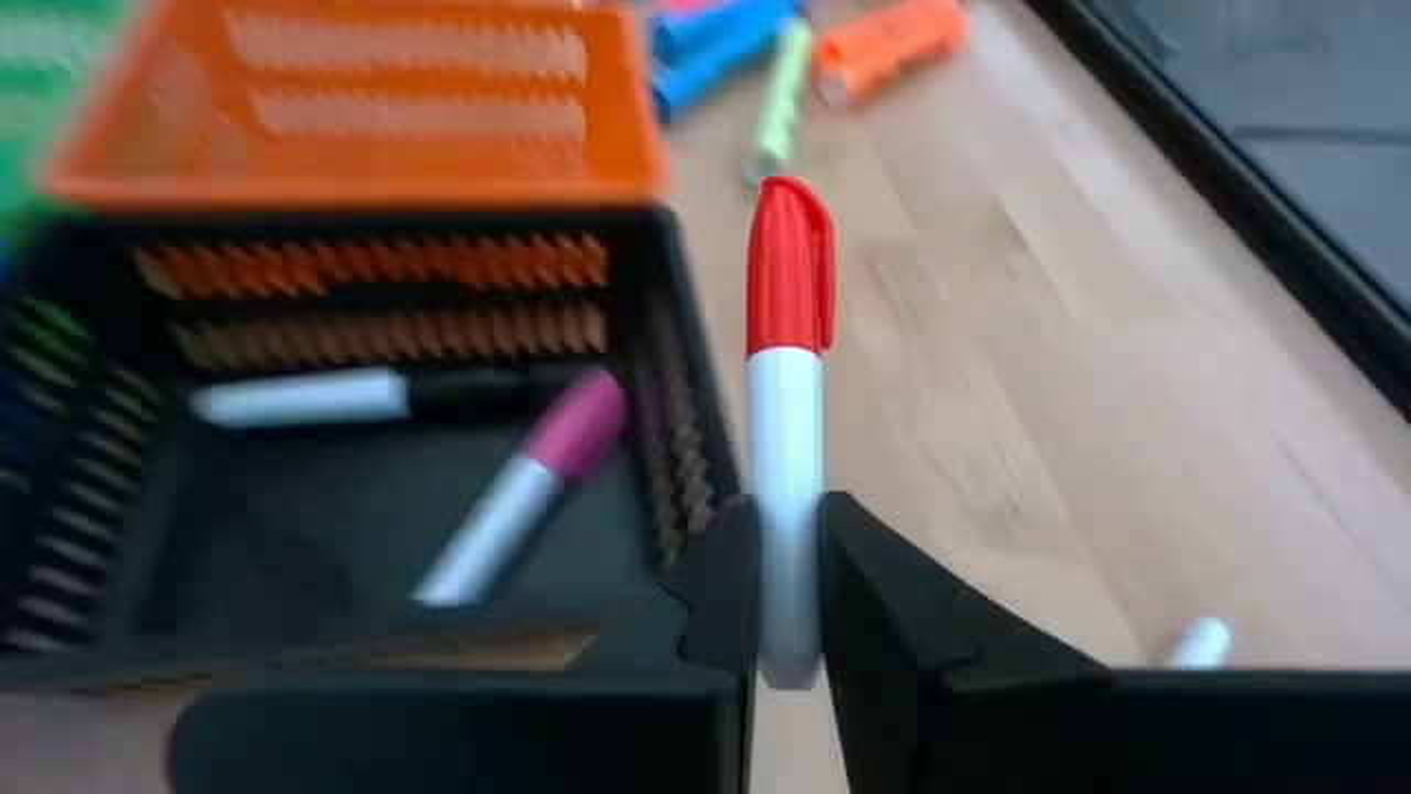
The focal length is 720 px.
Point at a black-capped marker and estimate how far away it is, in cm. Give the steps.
Position in the image: (331, 398)
Edge pixels: (192, 403), (562, 389)
Size in the image = √((562 - 192)² + (403 - 389)²) = 370 px
Real size ≈ 10.1 cm
Distance from the camera = focal length × real size / size in the image = 720 × 10.1 / 370 = 19.7 cm
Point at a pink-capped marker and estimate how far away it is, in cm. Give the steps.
Position in the image: (525, 490)
Edge pixels: (498, 474), (548, 518)
Size in the image = √((548 - 498)² + (518 - 474)²) = 67 px
Real size ≈ 1.7 cm
Distance from the camera = focal length × real size / size in the image = 720 × 1.7 / 67 = 18.3 cm
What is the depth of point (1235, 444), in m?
0.251
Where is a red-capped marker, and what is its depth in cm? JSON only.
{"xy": [785, 420], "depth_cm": 11.0}
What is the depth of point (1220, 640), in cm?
20.3
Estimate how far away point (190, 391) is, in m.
0.198
